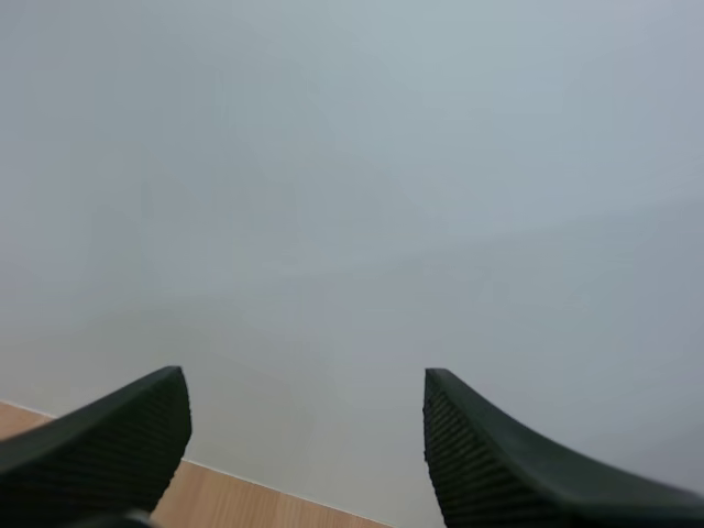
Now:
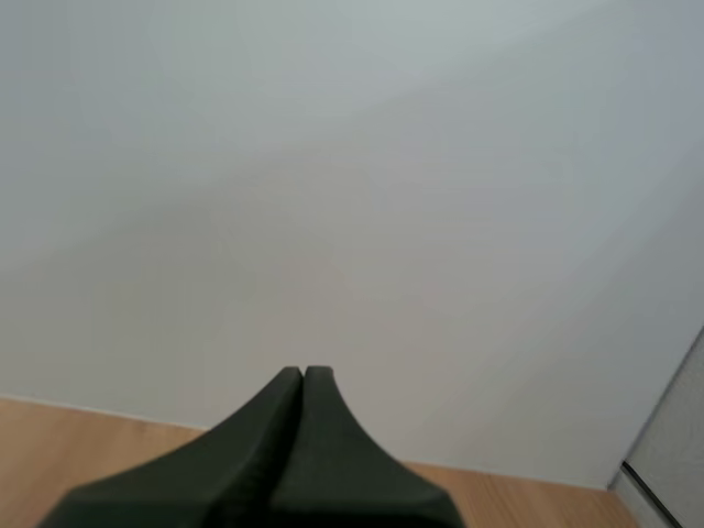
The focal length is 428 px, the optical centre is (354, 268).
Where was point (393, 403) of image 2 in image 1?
[406, 497]
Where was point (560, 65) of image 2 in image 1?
[676, 251]
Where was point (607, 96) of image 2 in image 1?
out of view
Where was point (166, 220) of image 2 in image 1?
[204, 324]
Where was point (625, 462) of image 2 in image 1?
out of view
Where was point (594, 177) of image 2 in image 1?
[680, 361]
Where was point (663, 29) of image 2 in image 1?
out of view
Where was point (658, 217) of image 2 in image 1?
out of view
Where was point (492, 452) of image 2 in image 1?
out of view
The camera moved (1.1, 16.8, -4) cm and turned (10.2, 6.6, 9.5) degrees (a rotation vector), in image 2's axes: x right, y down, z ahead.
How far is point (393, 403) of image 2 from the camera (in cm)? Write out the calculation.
Match in image 1: (406, 497)
Lens distortion: small
Corrected for the turn = (406, 497) rotated by (-10.2, -6.6, -9.5) degrees = (407, 593)
Shift in y = 593 - 403 = 190 px
Pixels from centre = 593 - 268 = 325 px
Depth = (focal length * move down - pixels from centre * move ahead) / shift = (428 * 16.8 - 325 * (-4)) / 190 = (7190.4 - (-1300)) / 190 = 8490.4 / 190 = 44.7 cm
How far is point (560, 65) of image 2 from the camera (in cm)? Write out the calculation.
Match in image 1: (676, 251)
Lens distortion: small
Corrected for the turn = (676, 251) rotated by (-10.2, -6.6, -9.5) degrees = (604, 280)
Shift in y = 280 - 65 = 215 px
Pixels from centre = 280 - 268 = 12 px
Depth = (focal length * move down - pixels from centre * move ahead) / shift = (428 * 16.8 - 12 * (-4)) / 215 = (7190.4 - (-48)) / 215 = 7238.4 / 215 = 33.7 cm
